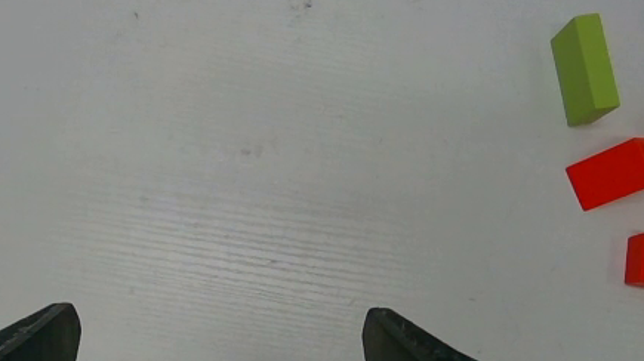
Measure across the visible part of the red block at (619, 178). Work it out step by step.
Real size ≈ 2.4 cm
Endpoints: (608, 149), (626, 195)
Apparent size = √((626 - 608)² + (195 - 149)²) = 49 px
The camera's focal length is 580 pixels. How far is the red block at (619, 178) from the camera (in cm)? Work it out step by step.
Distance = focal length × real size / apparent size = 580 × 2.4 / 49 = 28.4 cm
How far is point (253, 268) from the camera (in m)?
0.299
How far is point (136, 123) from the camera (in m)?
0.313
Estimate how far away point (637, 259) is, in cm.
28.4
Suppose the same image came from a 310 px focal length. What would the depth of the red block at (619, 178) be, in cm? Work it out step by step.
Distance = focal length × real size / apparent size = 310 × 2.4 / 49 = 15.2 cm
